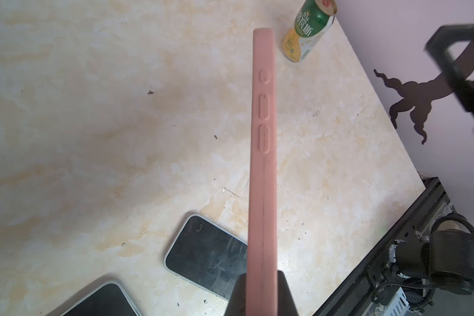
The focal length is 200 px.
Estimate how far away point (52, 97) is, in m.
0.257
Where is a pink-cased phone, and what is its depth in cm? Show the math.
Pixel: (261, 239)
Opposite edges: (249, 193), (276, 193)
Size in the image = 276 - 249 = 27 px
True size ≈ 1.0 cm
Depth = focal length · true size / size in the image = 200 · 1.0 / 27 = 7.4 cm
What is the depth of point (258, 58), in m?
0.096
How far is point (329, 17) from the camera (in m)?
0.376
